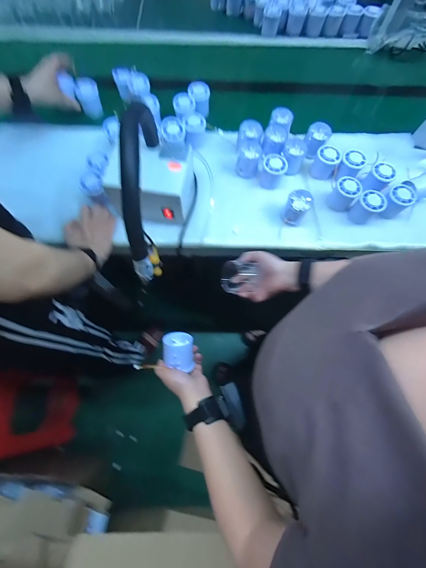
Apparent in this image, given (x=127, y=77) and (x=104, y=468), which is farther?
(x=104, y=468)

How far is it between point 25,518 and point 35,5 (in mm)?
1519

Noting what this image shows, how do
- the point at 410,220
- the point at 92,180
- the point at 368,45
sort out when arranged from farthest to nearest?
the point at 368,45, the point at 410,220, the point at 92,180

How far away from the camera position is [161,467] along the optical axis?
1080 millimetres

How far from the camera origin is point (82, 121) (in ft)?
2.18

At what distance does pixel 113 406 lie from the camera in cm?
112.7

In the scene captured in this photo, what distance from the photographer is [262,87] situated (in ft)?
2.52

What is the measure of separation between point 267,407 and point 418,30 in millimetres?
1198

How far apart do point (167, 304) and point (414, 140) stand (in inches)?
41.13

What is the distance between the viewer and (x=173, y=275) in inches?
44.45

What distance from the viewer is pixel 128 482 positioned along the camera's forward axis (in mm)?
1040

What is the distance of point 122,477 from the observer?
3.422 feet

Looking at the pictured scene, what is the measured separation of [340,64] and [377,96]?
20.6cm

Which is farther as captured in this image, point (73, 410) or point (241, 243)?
point (73, 410)

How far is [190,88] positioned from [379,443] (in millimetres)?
820

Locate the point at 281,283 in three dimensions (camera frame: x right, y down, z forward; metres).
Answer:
(0.121, 0.000, 0.444)

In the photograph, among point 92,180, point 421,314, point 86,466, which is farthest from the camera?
point 86,466

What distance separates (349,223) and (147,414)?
3.694 ft

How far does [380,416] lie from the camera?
0.14 meters

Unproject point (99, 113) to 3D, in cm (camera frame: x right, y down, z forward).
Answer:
(-31.3, -47.1, 69.1)

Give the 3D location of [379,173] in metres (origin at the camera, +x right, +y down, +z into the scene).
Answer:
(0.377, -0.250, 0.565)

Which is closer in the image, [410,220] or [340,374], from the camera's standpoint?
[340,374]

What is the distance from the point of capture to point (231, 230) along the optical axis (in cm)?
57.5
